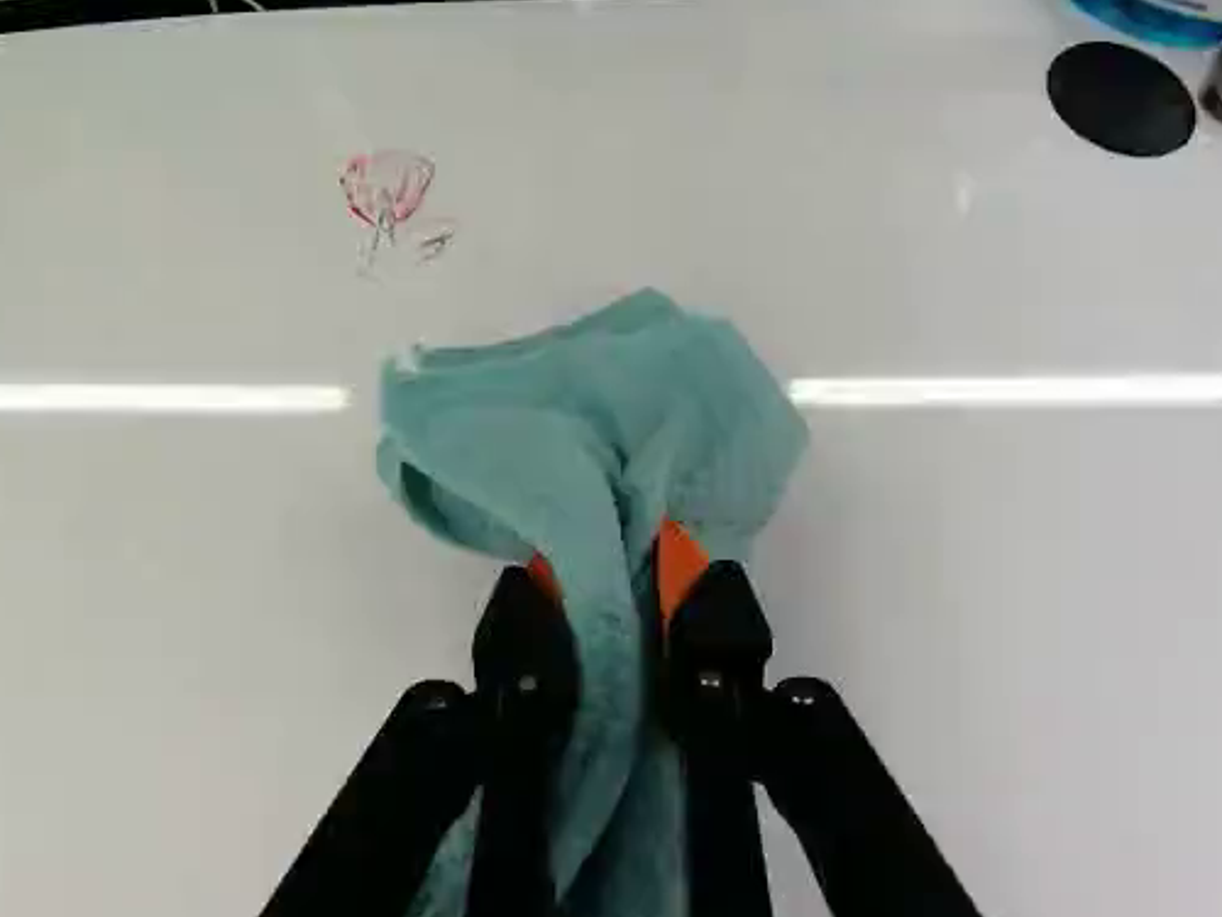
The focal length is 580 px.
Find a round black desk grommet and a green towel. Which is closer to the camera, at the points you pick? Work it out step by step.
Round black desk grommet: pixel (1115, 94), depth ~ 34.6 cm
Green towel: pixel (665, 399), depth ~ 16.5 cm
Depths: 16.5 < 34.6
Answer: green towel
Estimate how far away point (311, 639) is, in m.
0.26
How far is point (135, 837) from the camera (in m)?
0.23
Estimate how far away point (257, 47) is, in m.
0.36
